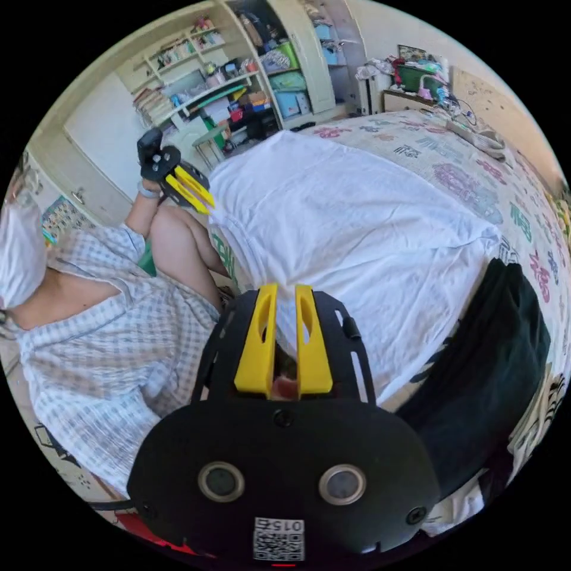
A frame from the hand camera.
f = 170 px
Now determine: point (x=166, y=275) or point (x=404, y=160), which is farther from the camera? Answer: point (x=166, y=275)
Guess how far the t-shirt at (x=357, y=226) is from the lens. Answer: 0.221 m
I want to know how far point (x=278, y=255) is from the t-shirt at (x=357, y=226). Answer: 0.123 m
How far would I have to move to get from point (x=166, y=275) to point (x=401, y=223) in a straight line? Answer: 0.581 m
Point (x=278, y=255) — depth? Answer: 0.231 m
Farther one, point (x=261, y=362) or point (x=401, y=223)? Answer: point (x=401, y=223)
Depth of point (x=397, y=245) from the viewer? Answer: 0.197 m
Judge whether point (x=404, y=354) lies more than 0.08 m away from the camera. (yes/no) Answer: yes
